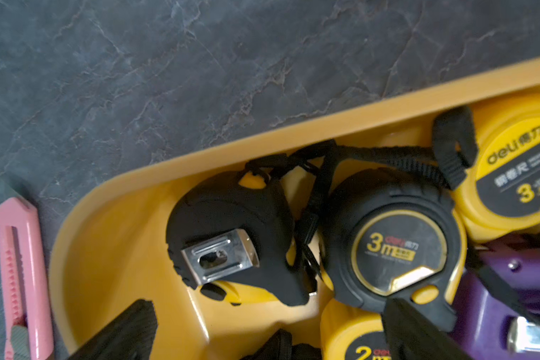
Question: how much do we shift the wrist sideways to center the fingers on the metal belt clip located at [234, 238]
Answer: left 1.3 centimeters

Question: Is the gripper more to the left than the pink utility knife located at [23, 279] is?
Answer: nope

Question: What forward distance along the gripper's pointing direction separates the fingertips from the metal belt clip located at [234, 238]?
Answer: roughly 1.9 centimeters

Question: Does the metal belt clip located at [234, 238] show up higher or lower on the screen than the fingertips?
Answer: higher

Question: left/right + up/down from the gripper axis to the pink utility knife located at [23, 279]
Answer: left 15.2 centimeters, then down 3.3 centimeters

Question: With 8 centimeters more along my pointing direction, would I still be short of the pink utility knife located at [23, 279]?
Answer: nope

